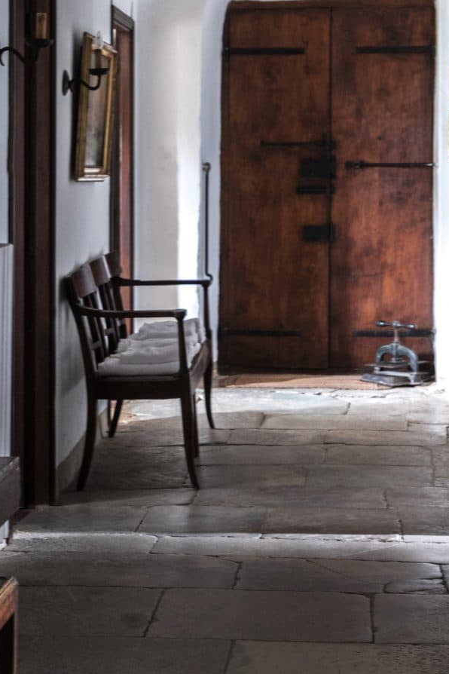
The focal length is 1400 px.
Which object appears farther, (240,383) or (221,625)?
(240,383)

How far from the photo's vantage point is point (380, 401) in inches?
308

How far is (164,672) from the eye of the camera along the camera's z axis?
3578mm

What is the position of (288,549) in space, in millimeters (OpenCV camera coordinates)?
(210, 692, 4718)

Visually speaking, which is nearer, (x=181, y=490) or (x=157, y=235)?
(x=181, y=490)

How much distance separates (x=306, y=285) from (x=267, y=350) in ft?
1.62

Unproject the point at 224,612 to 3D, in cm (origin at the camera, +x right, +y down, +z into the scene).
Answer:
(0, 77, 405)

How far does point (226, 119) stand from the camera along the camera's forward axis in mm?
8968

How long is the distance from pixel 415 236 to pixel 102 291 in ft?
10.4

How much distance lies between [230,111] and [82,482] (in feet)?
12.6

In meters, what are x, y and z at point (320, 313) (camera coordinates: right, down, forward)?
(0.62, -0.16, 8.99)

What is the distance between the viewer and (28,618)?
3980 millimetres

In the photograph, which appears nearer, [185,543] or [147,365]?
[185,543]

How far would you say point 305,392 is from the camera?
8.17 meters

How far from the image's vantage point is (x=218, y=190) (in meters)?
9.04

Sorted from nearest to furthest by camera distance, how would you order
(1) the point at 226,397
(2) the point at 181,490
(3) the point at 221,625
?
(3) the point at 221,625, (2) the point at 181,490, (1) the point at 226,397

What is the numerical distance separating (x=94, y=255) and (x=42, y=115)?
1258 mm

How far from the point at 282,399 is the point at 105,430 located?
52.4 inches

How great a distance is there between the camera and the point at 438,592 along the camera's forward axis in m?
4.24

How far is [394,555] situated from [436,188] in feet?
15.0

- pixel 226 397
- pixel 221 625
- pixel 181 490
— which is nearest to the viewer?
pixel 221 625

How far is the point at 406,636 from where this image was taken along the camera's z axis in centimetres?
385

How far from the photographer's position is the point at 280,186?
8.99m
